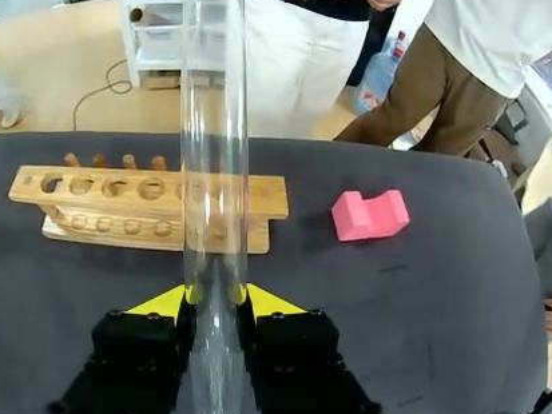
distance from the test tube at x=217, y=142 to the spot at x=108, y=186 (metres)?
0.154
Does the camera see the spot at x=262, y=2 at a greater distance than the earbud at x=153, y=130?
Not in this picture.
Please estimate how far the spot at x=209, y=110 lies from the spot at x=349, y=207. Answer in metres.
0.229
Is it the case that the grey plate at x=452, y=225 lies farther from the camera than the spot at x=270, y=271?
Not in the image.
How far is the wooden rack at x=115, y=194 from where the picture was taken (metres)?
0.193
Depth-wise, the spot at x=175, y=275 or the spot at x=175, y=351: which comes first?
spot at x=175, y=351
